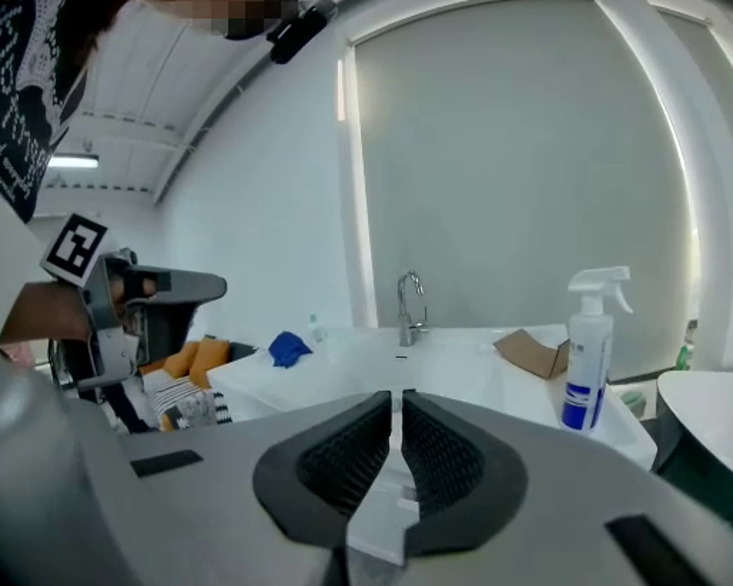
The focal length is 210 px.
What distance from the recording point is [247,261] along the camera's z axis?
50.53 inches

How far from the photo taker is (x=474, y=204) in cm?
74.4

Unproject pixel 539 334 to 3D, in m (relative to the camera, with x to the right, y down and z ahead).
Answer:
(0.516, 0.131, 0.515)

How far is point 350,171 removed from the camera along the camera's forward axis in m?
0.926

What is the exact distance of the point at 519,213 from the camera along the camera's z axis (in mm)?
659

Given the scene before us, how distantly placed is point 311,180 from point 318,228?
249 mm

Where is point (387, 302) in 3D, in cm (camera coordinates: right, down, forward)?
(9.6, 4.8, 99.9)

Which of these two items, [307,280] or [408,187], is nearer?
[408,187]

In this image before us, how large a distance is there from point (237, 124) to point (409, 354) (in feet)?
6.681

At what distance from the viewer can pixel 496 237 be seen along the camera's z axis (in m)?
0.718

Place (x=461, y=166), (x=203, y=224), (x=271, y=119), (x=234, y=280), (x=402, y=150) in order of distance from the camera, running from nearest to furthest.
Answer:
1. (x=461, y=166)
2. (x=402, y=150)
3. (x=271, y=119)
4. (x=234, y=280)
5. (x=203, y=224)

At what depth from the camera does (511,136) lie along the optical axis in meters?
0.618

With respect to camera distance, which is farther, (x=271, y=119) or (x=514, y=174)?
(x=271, y=119)

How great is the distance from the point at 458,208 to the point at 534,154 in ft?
1.272

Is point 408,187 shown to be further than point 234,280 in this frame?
No

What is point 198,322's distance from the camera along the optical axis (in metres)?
1.920

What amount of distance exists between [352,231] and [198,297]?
0.790 metres

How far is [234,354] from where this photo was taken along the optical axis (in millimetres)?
1403

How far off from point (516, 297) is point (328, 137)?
1088 mm

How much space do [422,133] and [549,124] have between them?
1.814 ft

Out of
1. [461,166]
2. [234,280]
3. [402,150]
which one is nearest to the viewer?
[461,166]

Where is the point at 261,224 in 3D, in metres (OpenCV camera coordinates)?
(-0.617, -0.391, 1.168)

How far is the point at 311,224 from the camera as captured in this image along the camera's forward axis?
0.962 meters
